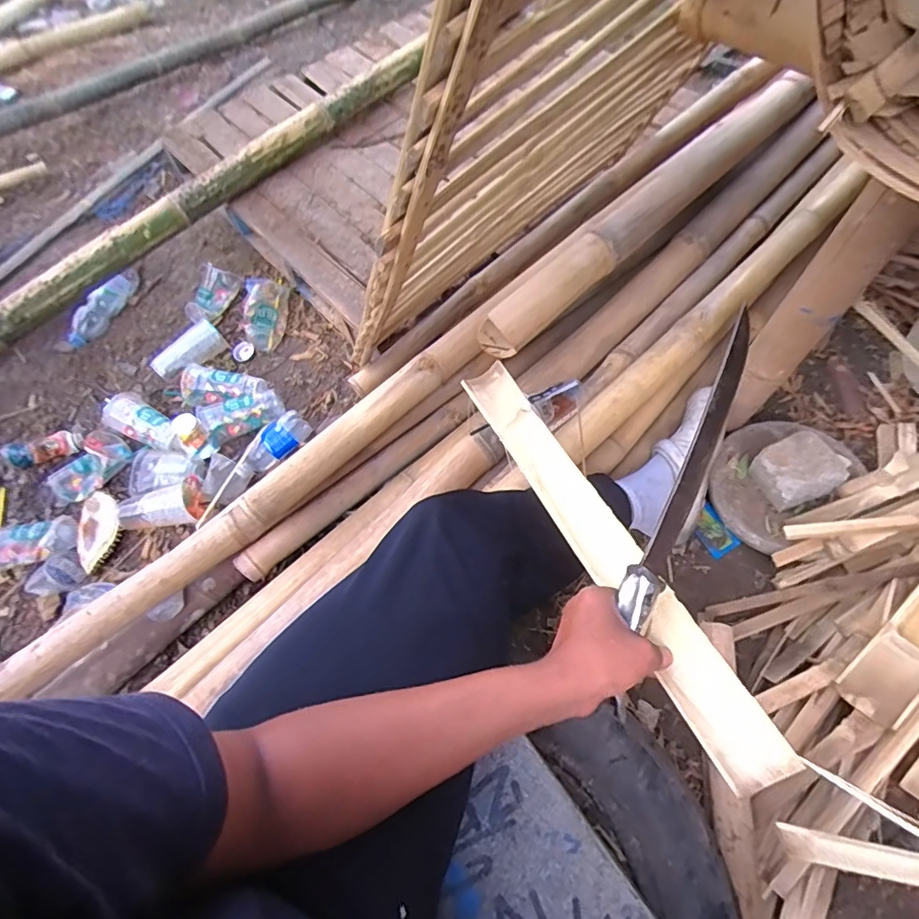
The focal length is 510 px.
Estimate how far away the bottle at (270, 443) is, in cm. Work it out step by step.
Edges: (238, 466), (300, 415)
Real size: about 15.7 cm
Size in pixels = sqrt((300 - 238)^2 + (466 - 415)^2) = 80 px
Depth = focal length * real size / size in pixels = 510 * 15.7 / 80 = 100.1 cm
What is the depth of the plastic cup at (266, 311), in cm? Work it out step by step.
Edges: (270, 279), (260, 352)
Real size: about 17.0 cm
Size in pixels = sqrt((270 - 260)^2 + (352 - 279)^2) = 74 px
Depth = focal length * real size / size in pixels = 510 * 17.0 / 74 = 117.2 cm
